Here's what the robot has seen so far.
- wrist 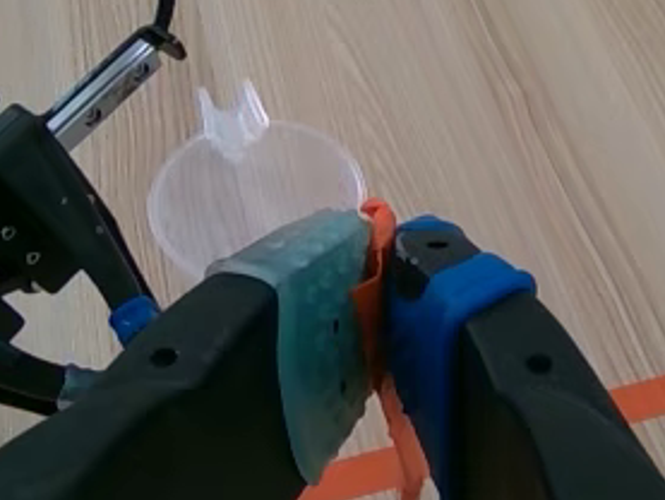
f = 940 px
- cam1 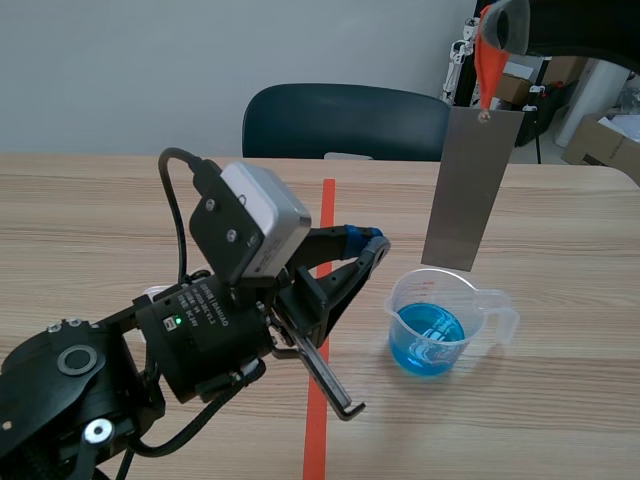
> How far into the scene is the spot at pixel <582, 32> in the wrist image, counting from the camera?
~0.596 m
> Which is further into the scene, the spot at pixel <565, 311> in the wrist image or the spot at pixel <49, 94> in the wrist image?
the spot at pixel <49, 94> in the wrist image
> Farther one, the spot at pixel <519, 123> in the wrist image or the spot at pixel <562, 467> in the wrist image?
the spot at pixel <519, 123> in the wrist image
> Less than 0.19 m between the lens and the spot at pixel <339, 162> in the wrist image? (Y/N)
N
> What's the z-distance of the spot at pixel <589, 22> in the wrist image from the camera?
~0.602 m
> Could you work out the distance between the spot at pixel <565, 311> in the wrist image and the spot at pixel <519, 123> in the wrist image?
~0.129 m
